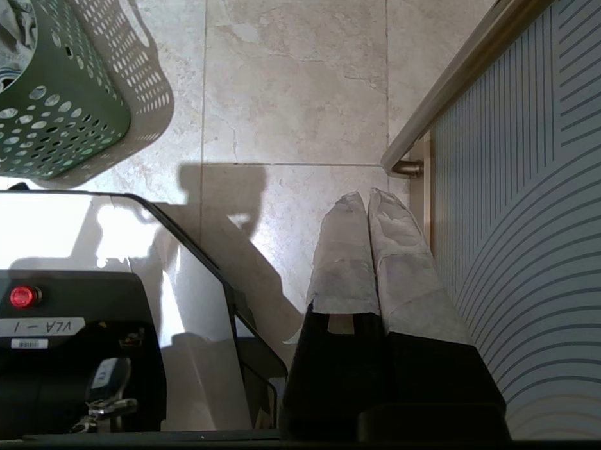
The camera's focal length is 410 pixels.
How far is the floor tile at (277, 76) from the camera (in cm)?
73.5
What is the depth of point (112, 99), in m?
0.622
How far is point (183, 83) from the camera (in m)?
0.732
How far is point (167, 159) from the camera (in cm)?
72.2
